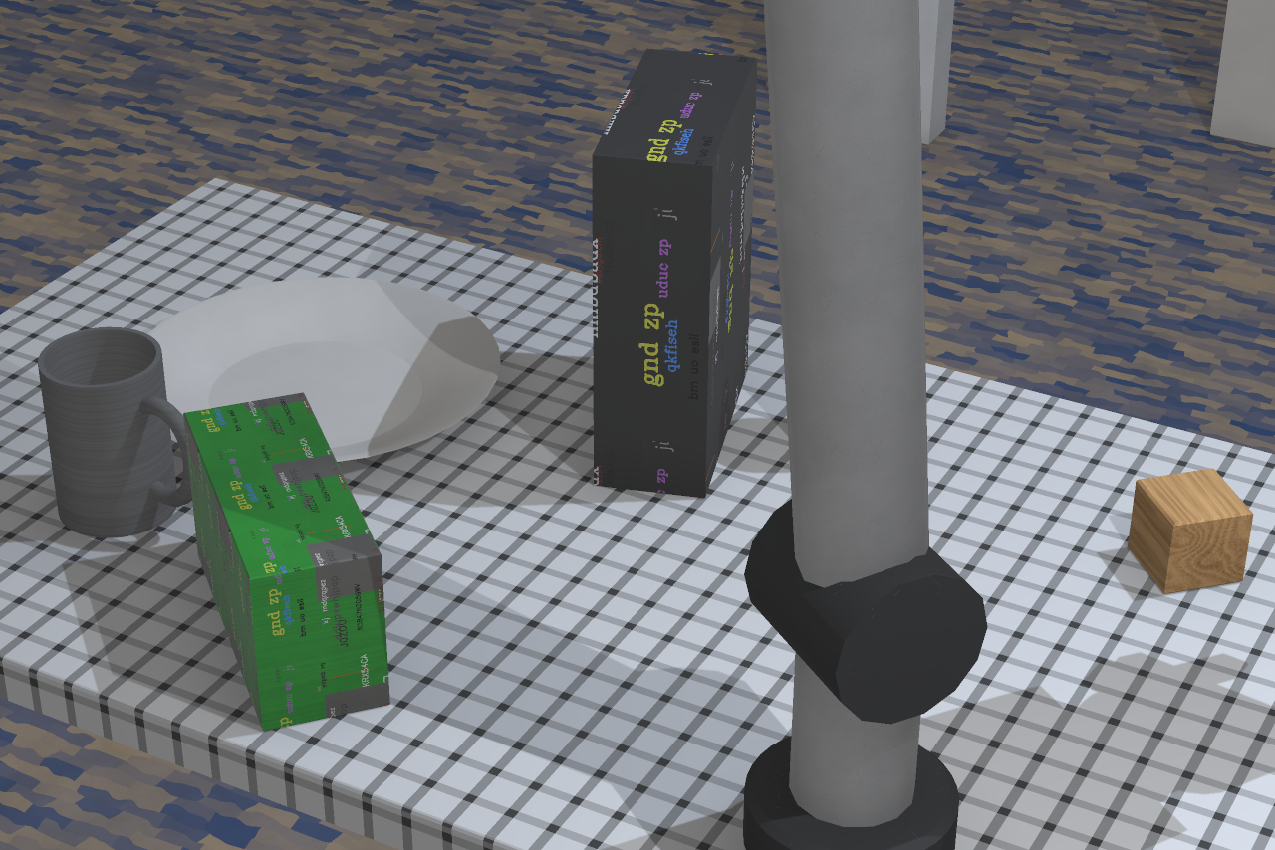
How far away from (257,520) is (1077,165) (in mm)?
2350

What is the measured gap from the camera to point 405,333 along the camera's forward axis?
1589 mm

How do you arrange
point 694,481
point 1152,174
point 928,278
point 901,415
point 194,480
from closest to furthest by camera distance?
point 901,415 → point 194,480 → point 694,481 → point 928,278 → point 1152,174

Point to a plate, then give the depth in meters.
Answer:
[336,353], 1.578 meters

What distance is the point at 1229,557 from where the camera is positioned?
4.470 feet

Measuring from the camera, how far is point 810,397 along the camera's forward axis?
1.030 m

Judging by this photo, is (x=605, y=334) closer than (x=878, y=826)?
No

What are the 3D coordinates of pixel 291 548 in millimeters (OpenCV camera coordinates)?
(-171, 61, 1232)

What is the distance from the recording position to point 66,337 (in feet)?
4.602

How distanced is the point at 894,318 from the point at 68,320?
77.7cm

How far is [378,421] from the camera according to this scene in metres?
1.508

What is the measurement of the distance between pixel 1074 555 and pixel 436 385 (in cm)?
40.6

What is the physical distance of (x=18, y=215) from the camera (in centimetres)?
328.5

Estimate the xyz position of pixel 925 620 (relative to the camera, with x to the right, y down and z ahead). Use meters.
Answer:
(0.124, 0.084, 1.078)

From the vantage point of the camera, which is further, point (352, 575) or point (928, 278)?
point (928, 278)

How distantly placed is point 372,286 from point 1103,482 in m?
0.486

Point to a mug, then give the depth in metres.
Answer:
(112, 432), 1.372 metres

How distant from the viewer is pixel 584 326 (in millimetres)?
1618

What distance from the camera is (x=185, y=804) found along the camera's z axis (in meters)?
2.272
